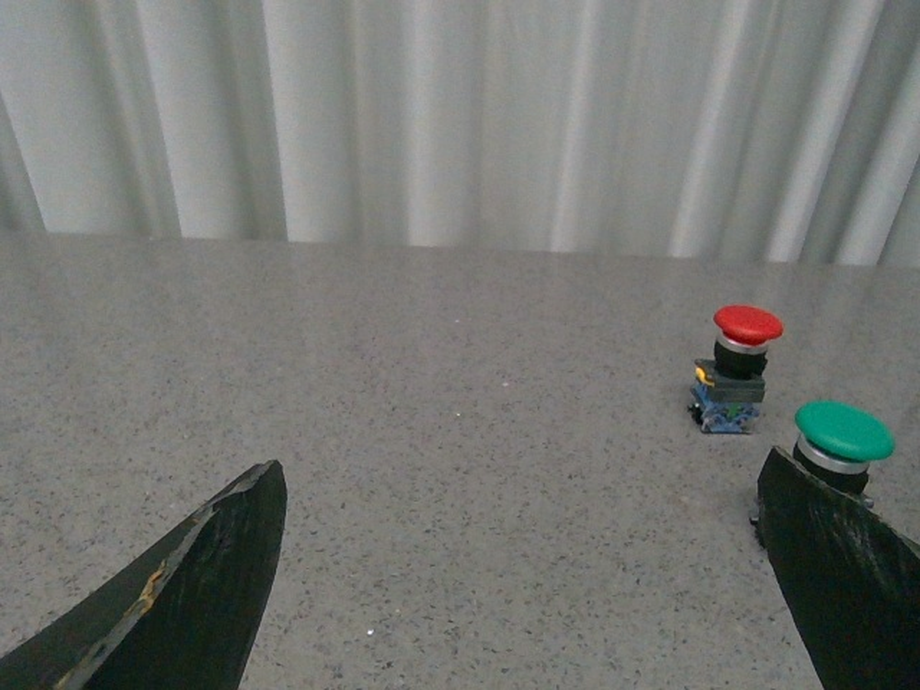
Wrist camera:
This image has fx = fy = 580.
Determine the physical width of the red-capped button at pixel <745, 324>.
Roughly 3.6 cm.
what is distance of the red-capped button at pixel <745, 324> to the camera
33.4 cm, roughly.
